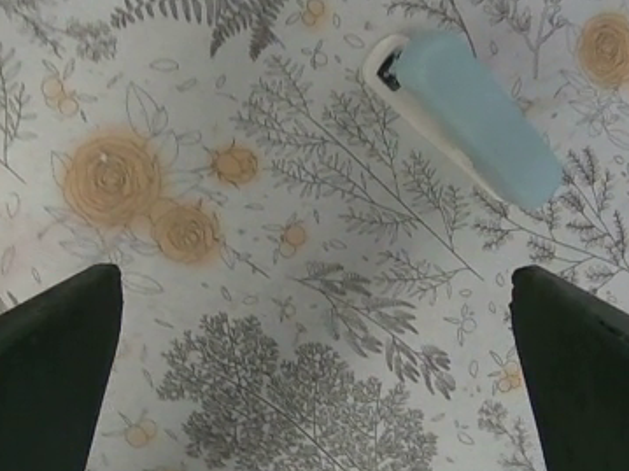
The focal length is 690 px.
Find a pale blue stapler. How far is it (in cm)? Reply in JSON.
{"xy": [430, 76], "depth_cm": 29.3}
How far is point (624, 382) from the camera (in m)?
0.094
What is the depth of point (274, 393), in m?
0.339
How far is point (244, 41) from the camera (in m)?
0.319
